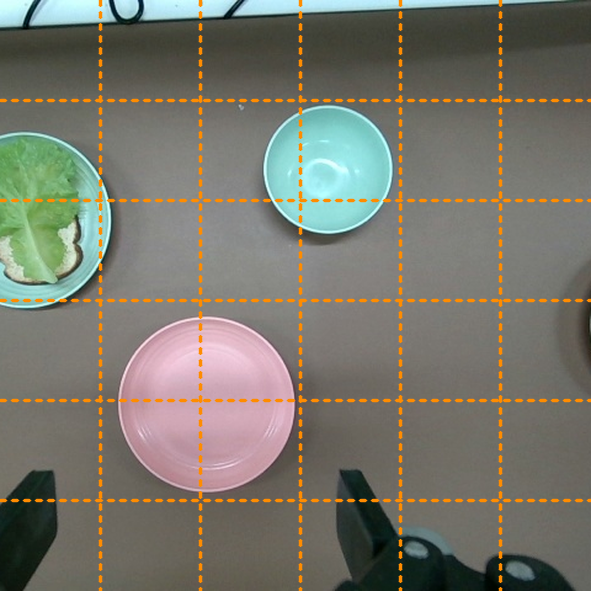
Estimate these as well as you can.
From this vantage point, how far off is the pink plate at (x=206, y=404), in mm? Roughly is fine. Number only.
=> 556
